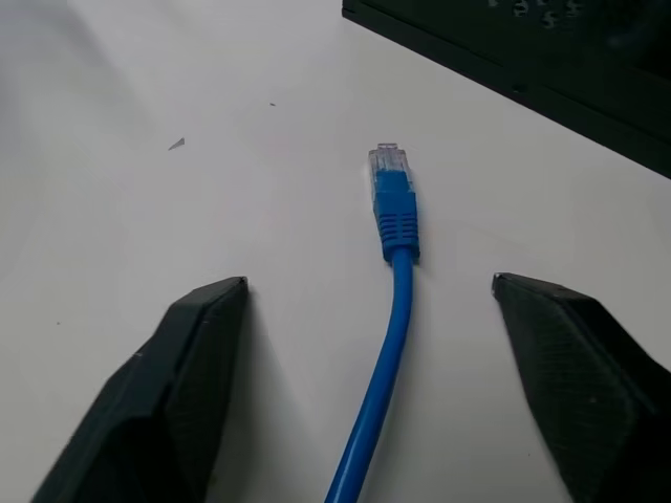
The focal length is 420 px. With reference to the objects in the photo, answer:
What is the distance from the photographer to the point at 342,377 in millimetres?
94

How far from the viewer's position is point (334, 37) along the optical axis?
19.0 cm

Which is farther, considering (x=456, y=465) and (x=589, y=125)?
(x=589, y=125)

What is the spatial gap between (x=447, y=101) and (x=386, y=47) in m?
0.04

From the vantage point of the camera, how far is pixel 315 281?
0.358 ft

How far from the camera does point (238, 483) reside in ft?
0.26

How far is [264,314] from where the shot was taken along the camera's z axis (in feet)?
0.34

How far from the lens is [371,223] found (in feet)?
0.40

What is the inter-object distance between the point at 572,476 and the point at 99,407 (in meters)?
0.08

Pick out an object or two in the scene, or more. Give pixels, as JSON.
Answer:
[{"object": "blue ethernet cable", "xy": [398, 316]}]

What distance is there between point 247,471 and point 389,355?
37mm

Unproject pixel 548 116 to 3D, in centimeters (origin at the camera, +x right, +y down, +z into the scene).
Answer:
(8.3, -5.1, 15.6)

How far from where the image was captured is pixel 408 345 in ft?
0.32

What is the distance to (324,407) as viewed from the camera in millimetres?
90

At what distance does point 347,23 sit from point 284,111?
7.6cm

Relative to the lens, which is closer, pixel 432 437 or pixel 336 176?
pixel 432 437

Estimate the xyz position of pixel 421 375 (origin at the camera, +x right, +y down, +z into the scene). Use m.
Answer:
(0.021, 0.028, 0.094)

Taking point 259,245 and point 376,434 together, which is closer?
point 376,434
